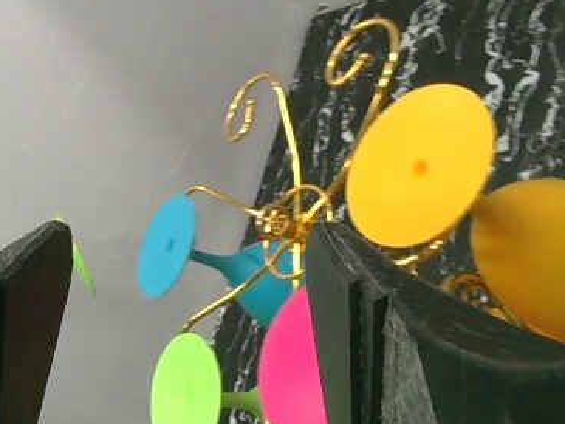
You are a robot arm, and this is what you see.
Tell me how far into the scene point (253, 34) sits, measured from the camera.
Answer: 99.5 cm.
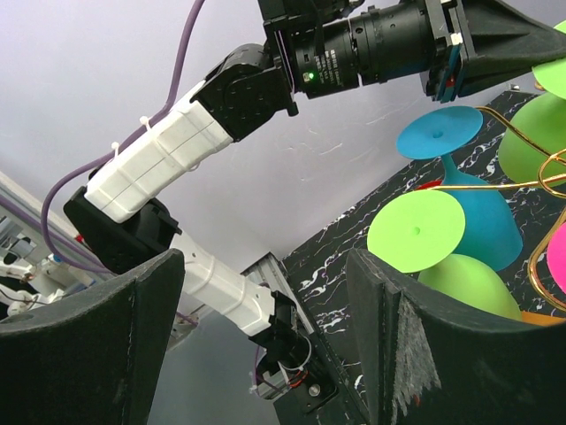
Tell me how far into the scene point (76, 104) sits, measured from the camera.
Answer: 62.0 cm.
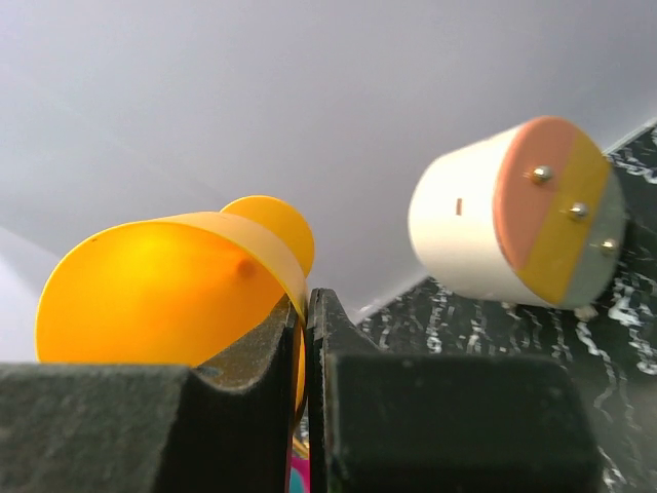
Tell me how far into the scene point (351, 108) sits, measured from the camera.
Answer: 71.3 cm.
